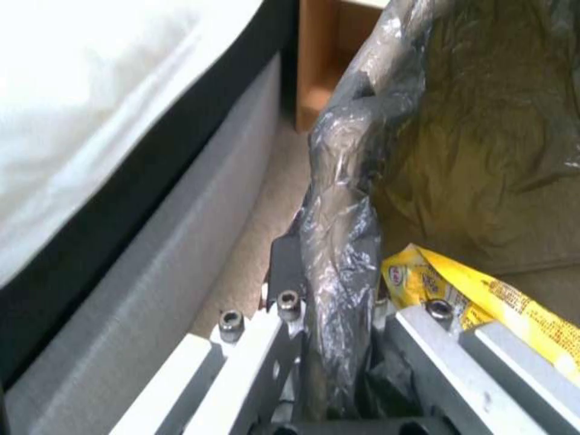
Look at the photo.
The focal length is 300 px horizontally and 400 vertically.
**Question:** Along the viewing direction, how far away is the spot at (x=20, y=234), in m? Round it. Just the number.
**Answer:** 0.25

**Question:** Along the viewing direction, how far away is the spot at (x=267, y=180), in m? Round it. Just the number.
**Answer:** 0.77

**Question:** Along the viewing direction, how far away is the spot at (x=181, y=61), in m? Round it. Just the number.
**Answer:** 0.33

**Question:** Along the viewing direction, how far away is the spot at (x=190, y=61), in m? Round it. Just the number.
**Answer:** 0.34

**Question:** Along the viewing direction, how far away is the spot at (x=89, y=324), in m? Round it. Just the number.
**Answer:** 0.37

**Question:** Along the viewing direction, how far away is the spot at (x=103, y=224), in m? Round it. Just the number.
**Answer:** 0.36

